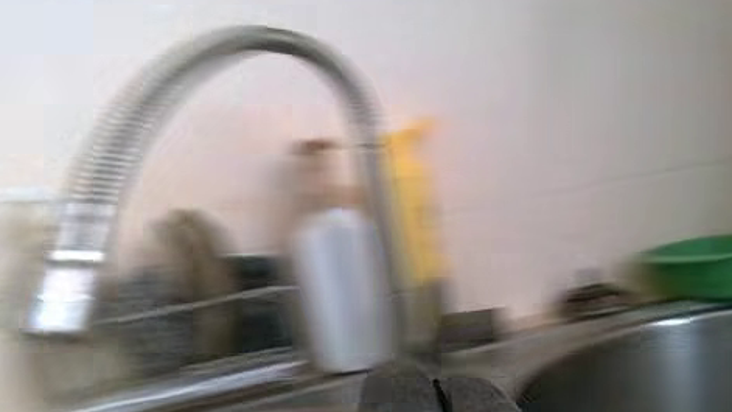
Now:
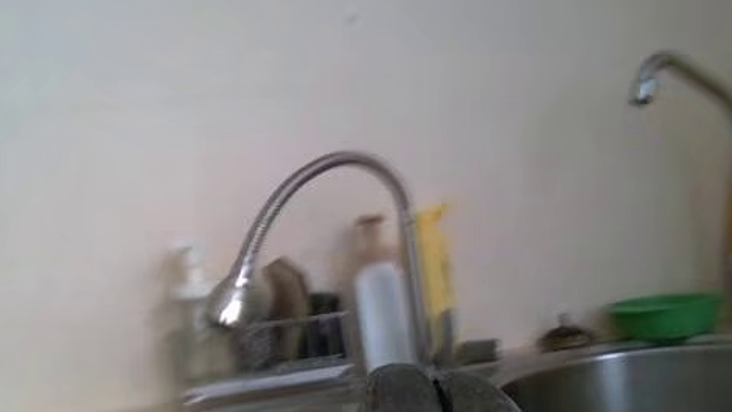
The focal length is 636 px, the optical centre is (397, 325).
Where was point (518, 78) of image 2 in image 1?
out of view
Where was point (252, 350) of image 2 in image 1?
[155, 348]
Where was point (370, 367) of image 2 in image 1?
[335, 362]
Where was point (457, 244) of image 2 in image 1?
[440, 180]
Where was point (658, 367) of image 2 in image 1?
[721, 337]
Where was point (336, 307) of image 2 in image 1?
[274, 278]
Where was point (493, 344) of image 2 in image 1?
[491, 317]
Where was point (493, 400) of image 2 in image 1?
on the gripper
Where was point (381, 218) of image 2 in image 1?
[333, 143]
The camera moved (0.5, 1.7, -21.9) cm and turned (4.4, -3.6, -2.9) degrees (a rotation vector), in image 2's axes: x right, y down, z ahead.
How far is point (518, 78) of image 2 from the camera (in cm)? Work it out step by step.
In image 1: out of view, so can't triangulate
Depth ≈ 81.4 cm
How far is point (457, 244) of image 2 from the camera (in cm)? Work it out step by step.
In image 1: (440, 180)
Lens distortion: small
Without the rotation = (440, 180) rotated by (-4.4, 3.6, 2.9) degrees = (485, 233)
Parallax in x = 485 - 457 = 28 px
Pixels from centre = 485 - 397 = 88 px
Depth = (focal length × move right - pixels from centre × move ahead) / parallax = (636 × 0.5 - 88 × (-21.9)) / 28 = (318 - (-1927.2)) / 28 = 2245.2 / 28 = 80.2 cm
